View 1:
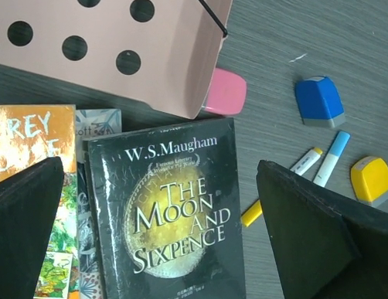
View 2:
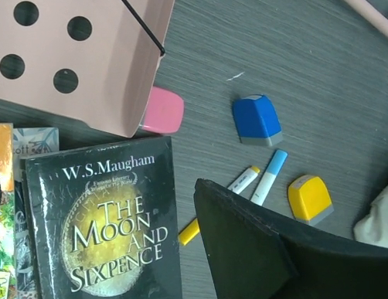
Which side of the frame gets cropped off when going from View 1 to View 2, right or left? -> left
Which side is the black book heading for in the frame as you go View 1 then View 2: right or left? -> left
